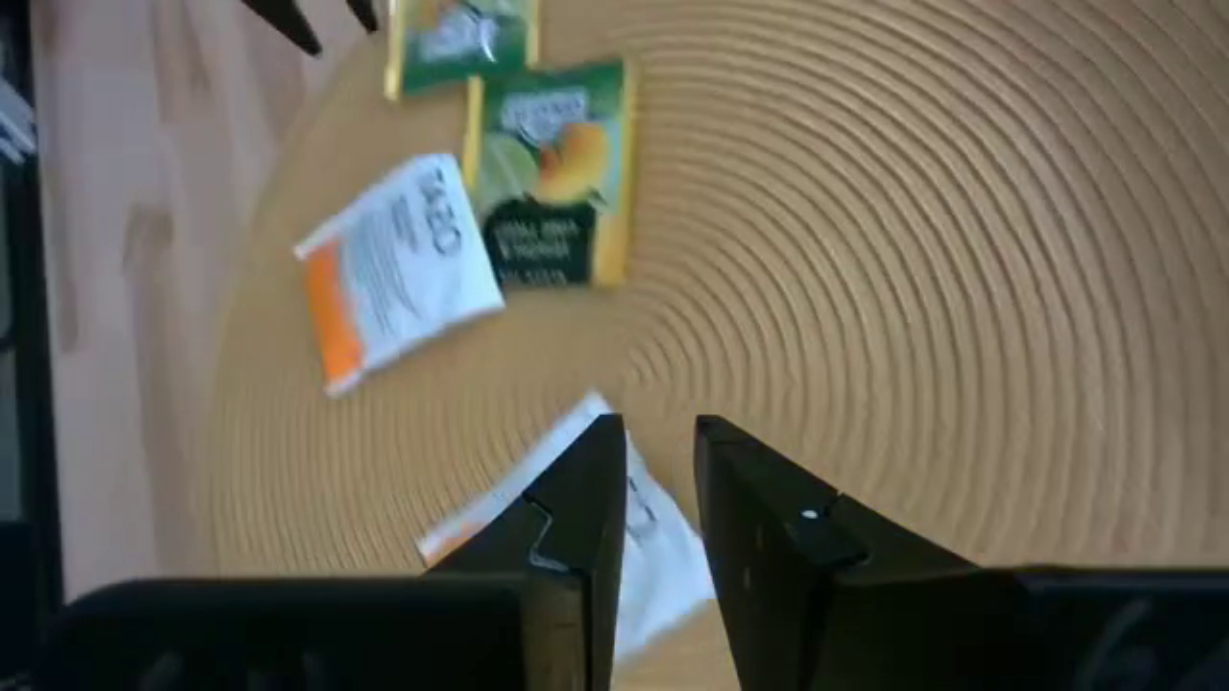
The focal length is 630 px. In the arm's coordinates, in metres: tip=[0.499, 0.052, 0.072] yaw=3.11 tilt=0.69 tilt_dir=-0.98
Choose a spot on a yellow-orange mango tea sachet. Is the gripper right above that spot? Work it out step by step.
Yellow-orange mango tea sachet: pixel (548, 142)
Where the gripper would land: (760, 454)
Gap right in the image ≈ -0.066 m
Gap up in the image ≈ 0.105 m
Image right, in the arm's axes = (cos(yaw), sin(yaw)) = (cos(3.11), sin(3.11)) = (-1.000, 0.032)
Image up, in the arm's axes = (-sin(yaw), cos(yaw)) = (-0.032, -1.000)
Move = gap right × image right + gap up × image up = -0.066 × (-1.000, 0.032) + 0.105 × (-0.032, -1.000) = (0.063, -0.107) m
New position = tip + move = (0.499, 0.052) + (0.063, -0.107) = (0.562, -0.055) m
Length of the move = √(0.063² + (-0.107)²) = 0.124 m
Lined up (within 0.02 m)? 0.124 ≥ 0.02, so no
